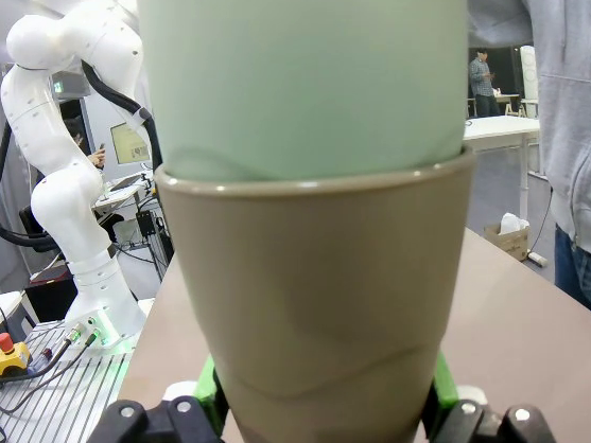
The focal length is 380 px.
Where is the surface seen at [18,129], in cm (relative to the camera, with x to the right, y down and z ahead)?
(-56.2, -19.0, 61.5)

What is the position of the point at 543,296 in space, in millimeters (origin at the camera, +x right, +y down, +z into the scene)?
(341, 101, 439)

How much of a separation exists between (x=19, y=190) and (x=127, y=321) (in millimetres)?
4217

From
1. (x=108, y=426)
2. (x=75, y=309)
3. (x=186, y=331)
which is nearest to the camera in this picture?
(x=108, y=426)

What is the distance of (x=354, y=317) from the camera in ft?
0.237

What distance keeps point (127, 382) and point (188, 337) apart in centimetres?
11.5

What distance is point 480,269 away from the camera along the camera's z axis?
0.544 m

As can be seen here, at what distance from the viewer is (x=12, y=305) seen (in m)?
0.833

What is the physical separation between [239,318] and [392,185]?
41 millimetres

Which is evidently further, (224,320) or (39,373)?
(39,373)

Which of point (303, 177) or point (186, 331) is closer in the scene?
point (303, 177)

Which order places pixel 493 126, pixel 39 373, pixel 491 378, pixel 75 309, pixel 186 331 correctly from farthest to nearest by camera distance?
1. pixel 493 126
2. pixel 75 309
3. pixel 39 373
4. pixel 186 331
5. pixel 491 378

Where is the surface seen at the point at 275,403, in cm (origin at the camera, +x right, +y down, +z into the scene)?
(-0.5, 4.5, 8.7)

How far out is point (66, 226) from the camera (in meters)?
0.667

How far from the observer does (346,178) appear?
62 mm

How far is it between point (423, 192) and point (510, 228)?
8.643 ft

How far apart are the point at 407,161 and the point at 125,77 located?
2.507 ft

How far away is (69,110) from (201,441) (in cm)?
674.8

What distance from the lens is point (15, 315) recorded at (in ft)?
2.887

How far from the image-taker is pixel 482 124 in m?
2.049

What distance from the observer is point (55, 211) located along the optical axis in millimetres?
638

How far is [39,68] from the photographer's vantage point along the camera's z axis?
603 millimetres

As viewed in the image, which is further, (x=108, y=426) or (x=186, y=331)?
(x=186, y=331)
